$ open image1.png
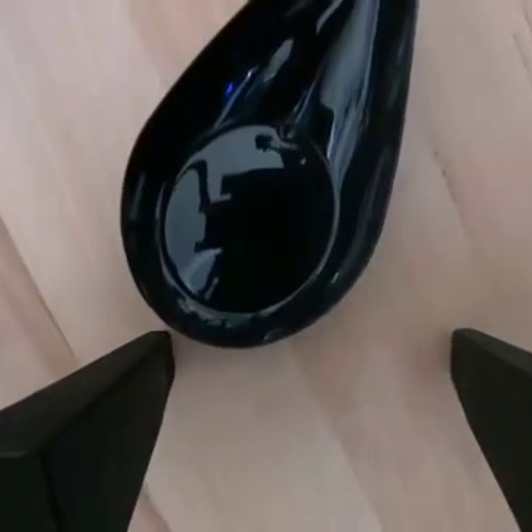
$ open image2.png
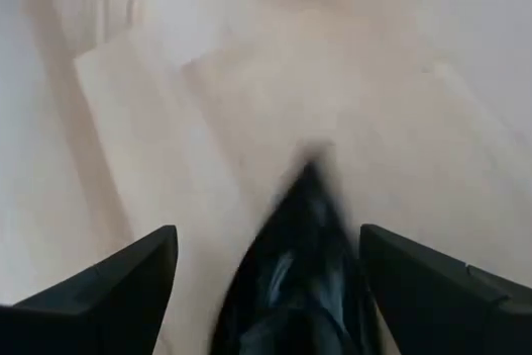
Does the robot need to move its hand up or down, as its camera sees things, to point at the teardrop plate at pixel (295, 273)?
down
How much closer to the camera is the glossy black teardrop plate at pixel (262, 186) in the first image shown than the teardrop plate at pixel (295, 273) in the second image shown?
0.022 m
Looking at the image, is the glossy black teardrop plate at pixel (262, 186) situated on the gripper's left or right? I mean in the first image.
left
